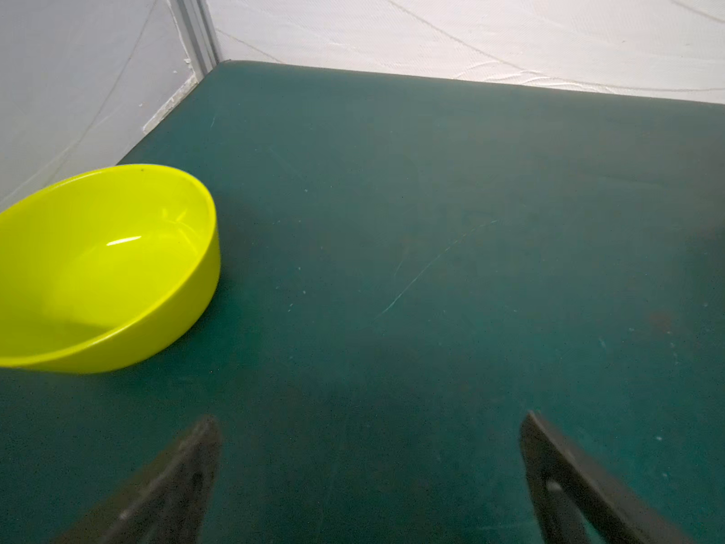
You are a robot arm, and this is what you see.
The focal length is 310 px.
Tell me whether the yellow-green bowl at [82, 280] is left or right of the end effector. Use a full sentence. Compared with the jaws, the yellow-green bowl at [82, 280] is off to the left.
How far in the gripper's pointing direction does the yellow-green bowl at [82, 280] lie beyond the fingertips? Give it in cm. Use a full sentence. The approach depth from the fingertips to the yellow-green bowl at [82, 280] is about 9.6 cm.
